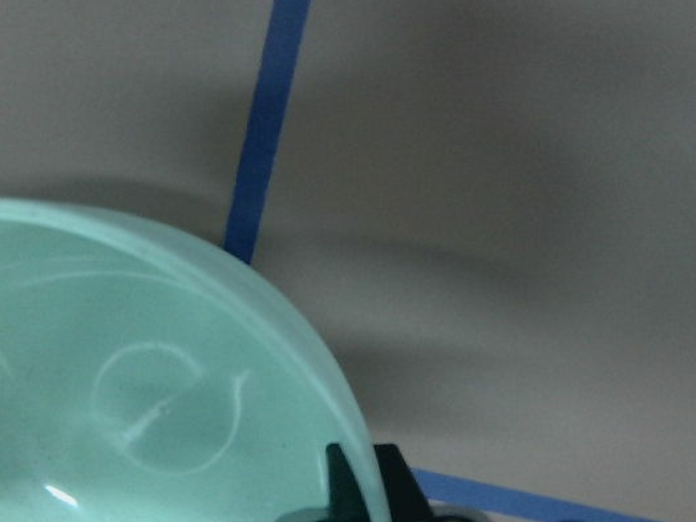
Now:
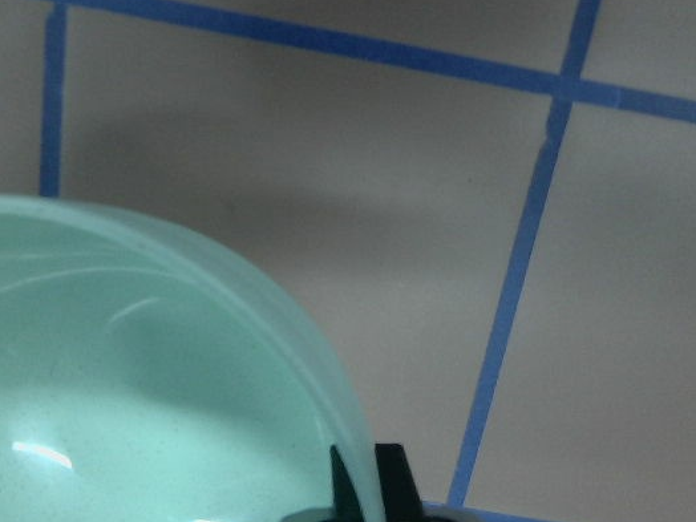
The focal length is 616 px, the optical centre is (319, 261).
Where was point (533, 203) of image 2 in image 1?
out of view
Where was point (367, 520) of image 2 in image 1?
on the gripper
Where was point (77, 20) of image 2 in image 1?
out of view
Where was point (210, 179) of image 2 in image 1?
out of view
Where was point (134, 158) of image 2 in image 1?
out of view
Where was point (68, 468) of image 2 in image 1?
out of view
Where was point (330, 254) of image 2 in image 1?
out of view
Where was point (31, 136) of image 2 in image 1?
out of view
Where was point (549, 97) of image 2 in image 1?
out of view
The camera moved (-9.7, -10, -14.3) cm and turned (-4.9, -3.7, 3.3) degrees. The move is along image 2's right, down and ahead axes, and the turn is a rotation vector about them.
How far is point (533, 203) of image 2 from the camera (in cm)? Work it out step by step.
In image 1: out of view, so can't triangulate
Depth ≈ 29.7 cm
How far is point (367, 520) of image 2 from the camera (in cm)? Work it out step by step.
In image 1: it moves with the camera, so can't triangulate
Depth ≈ 12.1 cm
